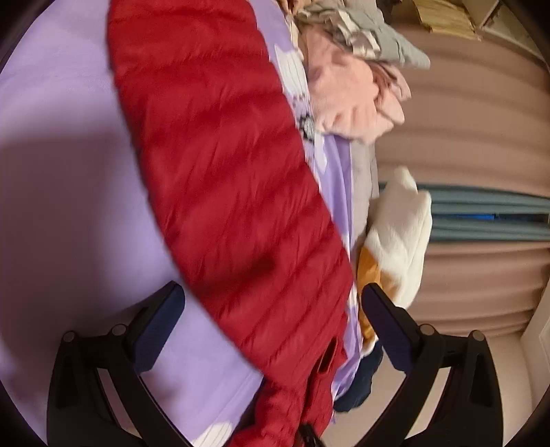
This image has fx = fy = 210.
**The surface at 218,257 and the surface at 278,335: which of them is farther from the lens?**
The surface at 278,335 is further.

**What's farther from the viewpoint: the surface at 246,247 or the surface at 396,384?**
That would be the surface at 396,384.

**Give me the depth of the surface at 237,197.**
0.132 m from the camera.

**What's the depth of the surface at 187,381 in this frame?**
The surface at 187,381 sits about 0.107 m away.

